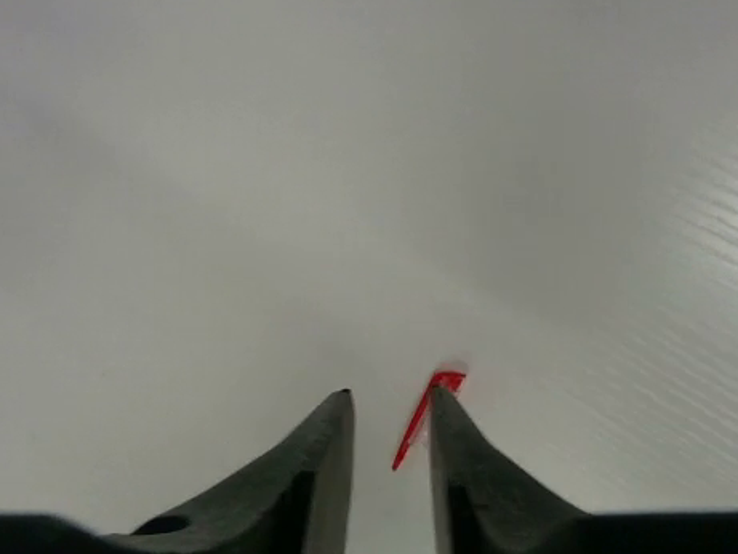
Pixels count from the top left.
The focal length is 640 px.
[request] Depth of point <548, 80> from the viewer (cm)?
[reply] Depth: 24.4 cm.
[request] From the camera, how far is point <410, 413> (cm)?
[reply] It's 26.1 cm away.
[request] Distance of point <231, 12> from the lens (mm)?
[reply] The depth is 294 mm.
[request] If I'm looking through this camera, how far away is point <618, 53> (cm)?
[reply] The depth is 23.5 cm.
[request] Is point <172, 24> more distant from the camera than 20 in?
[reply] No.
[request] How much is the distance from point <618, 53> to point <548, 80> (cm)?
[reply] Around 2.7 cm, point to point.
